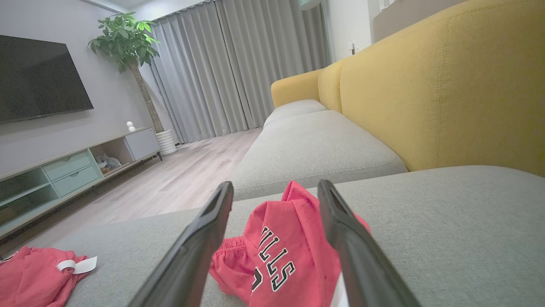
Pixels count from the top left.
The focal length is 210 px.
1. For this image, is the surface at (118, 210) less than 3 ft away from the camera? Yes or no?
No.
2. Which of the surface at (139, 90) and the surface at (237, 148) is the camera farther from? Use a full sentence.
Of the pair the surface at (139, 90) and the surface at (237, 148), the one farther out is the surface at (139, 90).
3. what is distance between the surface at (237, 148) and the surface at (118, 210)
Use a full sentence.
The distance separating the surface at (237, 148) and the surface at (118, 210) is roughly 4.5 ft.
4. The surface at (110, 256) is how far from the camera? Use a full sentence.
The camera is separated from the surface at (110, 256) by 1.2 ft.
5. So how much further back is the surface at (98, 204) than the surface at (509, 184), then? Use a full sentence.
The surface at (98, 204) sits deeper in the scene than the surface at (509, 184), by 5.1 ft.
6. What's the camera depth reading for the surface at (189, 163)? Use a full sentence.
Looking through the camera, the surface at (189, 163) is about 8.0 ft away.
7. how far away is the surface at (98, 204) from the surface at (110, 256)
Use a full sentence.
The segment joining the surface at (110, 256) and the surface at (98, 204) has a length of 6.5 ft.
